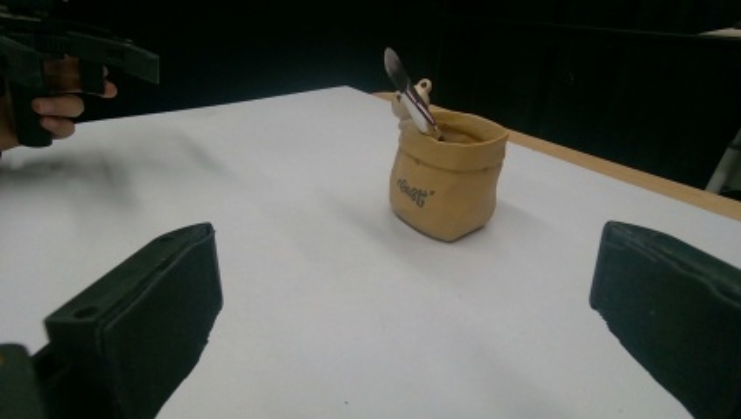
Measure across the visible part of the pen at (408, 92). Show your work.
True size ≈ 6.1 cm
Opposite edges: (385, 53), (431, 131)
Size in the image = √((431 − 385)² + (131 − 53)²) = 91 px
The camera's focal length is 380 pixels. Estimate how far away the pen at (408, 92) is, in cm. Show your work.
Depth = focal length × true size / size in the image = 380 × 6.1 / 91 = 25.5 cm
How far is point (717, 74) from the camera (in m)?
1.285
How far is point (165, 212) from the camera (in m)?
0.313
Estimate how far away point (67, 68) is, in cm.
34.6
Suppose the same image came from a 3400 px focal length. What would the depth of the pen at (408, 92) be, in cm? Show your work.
Depth = focal length × true size / size in the image = 3400 × 6.1 / 91 = 227.9 cm
